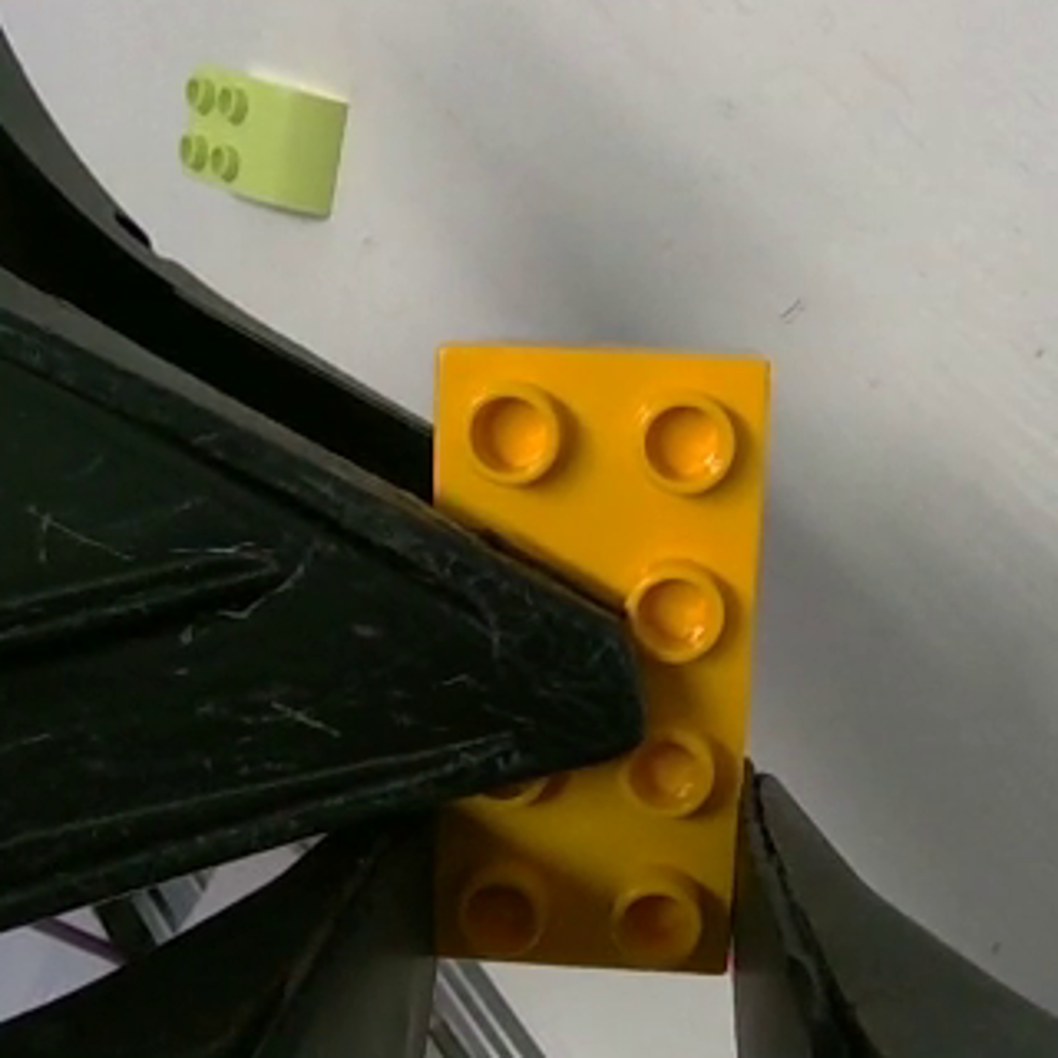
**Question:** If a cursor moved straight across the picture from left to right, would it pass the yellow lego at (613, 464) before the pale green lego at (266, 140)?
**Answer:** no

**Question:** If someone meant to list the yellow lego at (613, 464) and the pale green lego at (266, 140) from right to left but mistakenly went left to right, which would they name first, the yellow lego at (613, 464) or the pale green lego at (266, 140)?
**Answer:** the pale green lego

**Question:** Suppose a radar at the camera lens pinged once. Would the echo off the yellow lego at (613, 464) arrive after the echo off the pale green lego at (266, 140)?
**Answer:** no

